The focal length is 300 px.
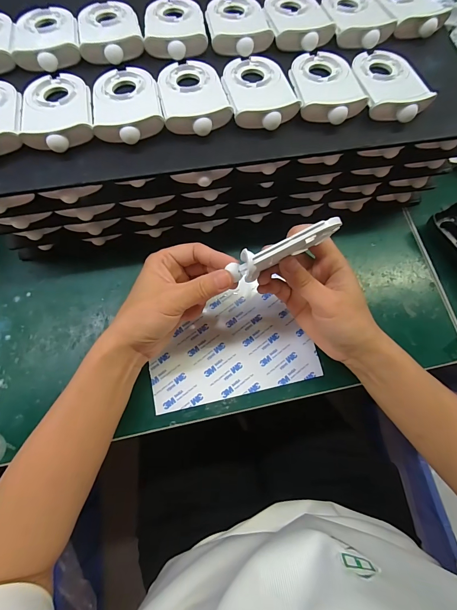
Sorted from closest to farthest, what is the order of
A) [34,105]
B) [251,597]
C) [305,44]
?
[251,597] → [34,105] → [305,44]

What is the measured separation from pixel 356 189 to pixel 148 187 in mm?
229

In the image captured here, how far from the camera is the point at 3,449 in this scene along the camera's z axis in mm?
292

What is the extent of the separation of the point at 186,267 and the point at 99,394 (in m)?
0.14

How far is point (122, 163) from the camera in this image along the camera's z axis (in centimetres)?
26.2

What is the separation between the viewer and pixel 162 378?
314 mm

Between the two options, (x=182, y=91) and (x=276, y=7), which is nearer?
(x=182, y=91)

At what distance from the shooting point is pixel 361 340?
257 mm

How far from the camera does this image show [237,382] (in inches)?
12.34

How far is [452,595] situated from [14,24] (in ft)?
1.98

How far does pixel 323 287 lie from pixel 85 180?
22.0 cm

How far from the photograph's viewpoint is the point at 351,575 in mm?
220

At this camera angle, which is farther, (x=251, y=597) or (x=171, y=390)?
(x=171, y=390)

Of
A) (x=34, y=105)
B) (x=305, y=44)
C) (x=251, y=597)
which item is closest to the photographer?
(x=251, y=597)

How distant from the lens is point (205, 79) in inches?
10.98

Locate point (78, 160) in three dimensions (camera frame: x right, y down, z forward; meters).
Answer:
(-0.128, -0.123, 0.259)

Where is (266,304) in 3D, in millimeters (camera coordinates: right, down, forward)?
(42, 0, 339)

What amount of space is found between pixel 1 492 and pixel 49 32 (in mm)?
415

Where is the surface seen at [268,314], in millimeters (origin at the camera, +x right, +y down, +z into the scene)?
(44, 11, 335)

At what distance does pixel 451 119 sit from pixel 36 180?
36.9 cm

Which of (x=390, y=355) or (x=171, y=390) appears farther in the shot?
(x=171, y=390)

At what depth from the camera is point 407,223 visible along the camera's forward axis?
1.231 ft

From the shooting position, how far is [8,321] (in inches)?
13.06
